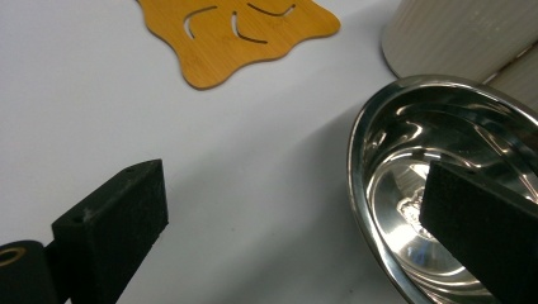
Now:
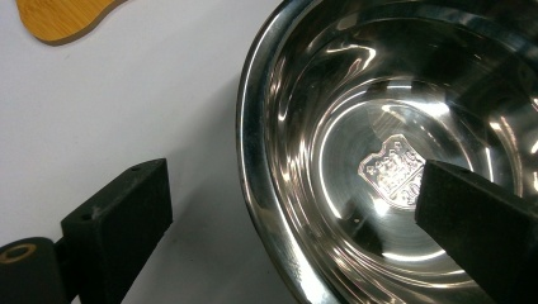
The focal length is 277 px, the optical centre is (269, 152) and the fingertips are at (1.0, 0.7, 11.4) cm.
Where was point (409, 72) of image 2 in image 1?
[440, 147]
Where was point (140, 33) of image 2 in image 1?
[254, 90]
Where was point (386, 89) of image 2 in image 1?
[424, 155]
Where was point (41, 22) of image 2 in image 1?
[193, 73]
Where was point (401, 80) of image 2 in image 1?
[434, 151]
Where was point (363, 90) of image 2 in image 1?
[408, 153]
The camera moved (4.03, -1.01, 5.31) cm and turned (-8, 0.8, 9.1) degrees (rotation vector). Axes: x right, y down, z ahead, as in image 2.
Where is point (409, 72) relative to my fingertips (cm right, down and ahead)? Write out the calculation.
Same point in image 1: (440, 147)
Lens distortion: small, but the point shifts too little to triangulate reliably
Depth by eye ≈ 12.2 cm
Right of the camera = (x − centre x) × depth ÷ focal length = (409 − 269) × 12.2 ÷ 277 = 6.2 cm
Down from the camera = (y − centre y) × depth ÷ focal length = (72 − 152) × 12.2 ÷ 277 = -3.5 cm
Offset = (right, down, depth) − fingertips = (6.2, -3.5, 12.2) − (1.0, 0.7, 11.4) = (5.2, -4.2, 0.8) cm
Between the fingers? no
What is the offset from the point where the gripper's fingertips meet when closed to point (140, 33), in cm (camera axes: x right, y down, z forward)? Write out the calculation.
Same point in image 1: (254, 90)
Lens distortion: small
With the camera's turn undone = (254, 90) rotated by (8, -0.8, -9.1) degrees = (236, 52)
Disparity in x = 236 − 140 = 96 px
Pixels from centre = 236 − 269 = -33 px
Depth = (focal length × move right − pixels from centre × move ahead) ÷ disparity = (277 × 4.03 − (-33) × 5.31) ÷ 96 = (1116.31 − (-175.23)) ÷ 96 = 1291.54 ÷ 96 = 13.5 cm
Right of the camera ≈ -6.4 cm
Down from the camera ≈ -5.9 cm
Offset = (right, down, depth) − fingertips = (-6.4, -5.9, 13.5) − (1.0, 0.7, 11.4) = (-7.4, -6.6, 2.1) cm
Between the fingers? no
